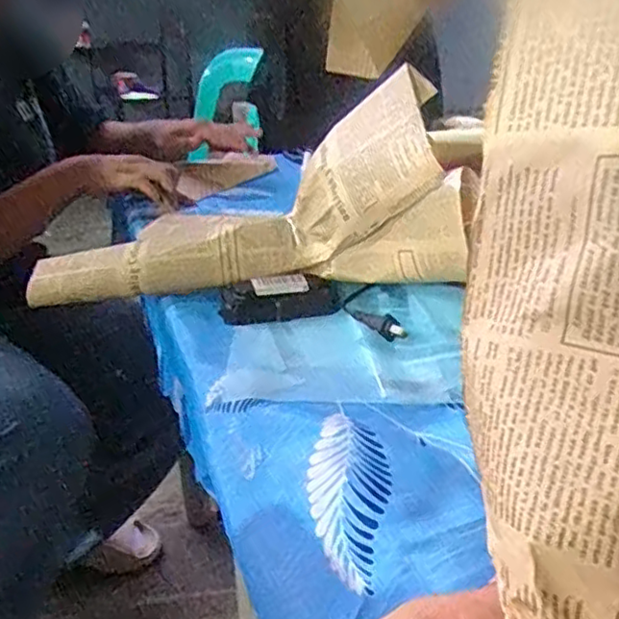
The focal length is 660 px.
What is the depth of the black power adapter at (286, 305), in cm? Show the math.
Edge pixels: (219, 310), (339, 296)
Actual size ≈ 11.1 cm
Size in the image = √((339 - 219)² + (310 - 296)²) = 121 px
Distance = focal length × actual size / size in the image = 660 × 11.1 / 121 = 60.5 cm
